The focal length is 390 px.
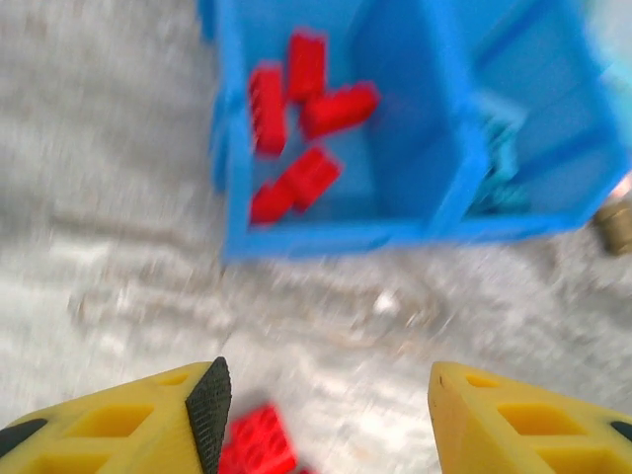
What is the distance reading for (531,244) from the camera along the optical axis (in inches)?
15.29

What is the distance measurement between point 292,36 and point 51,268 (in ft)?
0.85

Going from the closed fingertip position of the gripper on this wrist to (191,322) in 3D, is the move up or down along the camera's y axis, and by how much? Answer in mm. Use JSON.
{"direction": "down", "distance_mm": 23}

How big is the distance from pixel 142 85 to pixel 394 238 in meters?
0.23

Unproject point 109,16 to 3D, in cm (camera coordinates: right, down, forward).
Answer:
(-17.0, -17.7, 30.7)

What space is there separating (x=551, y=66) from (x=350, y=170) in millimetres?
204

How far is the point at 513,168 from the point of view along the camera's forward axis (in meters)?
0.36

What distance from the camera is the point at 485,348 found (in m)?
0.34

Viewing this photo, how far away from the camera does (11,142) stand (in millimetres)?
259

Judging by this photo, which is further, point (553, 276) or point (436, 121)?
point (553, 276)

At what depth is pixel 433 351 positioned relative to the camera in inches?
12.60

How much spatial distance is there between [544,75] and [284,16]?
241 millimetres

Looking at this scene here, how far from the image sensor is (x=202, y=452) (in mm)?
77

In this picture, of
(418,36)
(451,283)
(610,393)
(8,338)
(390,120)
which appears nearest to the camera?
(8,338)

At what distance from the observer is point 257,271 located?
29.1 cm

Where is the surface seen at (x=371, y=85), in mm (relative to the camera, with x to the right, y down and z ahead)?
(45, -133, 338)

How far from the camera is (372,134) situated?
1.122 feet

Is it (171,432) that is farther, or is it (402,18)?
(402,18)

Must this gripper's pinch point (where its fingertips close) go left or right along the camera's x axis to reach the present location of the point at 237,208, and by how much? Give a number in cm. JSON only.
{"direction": "left", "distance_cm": 4.7}

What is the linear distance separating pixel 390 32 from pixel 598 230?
1.038ft

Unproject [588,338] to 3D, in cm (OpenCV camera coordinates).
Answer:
(26.4, 9.9, 37.9)

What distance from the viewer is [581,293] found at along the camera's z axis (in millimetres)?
392

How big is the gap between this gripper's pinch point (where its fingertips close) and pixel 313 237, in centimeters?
16.2

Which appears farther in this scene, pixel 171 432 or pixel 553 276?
pixel 553 276

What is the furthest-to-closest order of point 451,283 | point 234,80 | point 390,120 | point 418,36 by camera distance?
point 451,283 → point 390,120 → point 418,36 → point 234,80

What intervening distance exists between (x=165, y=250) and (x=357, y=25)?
0.26m

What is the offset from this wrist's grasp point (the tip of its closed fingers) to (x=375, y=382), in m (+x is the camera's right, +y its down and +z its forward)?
(0.041, 0.076, 0.204)
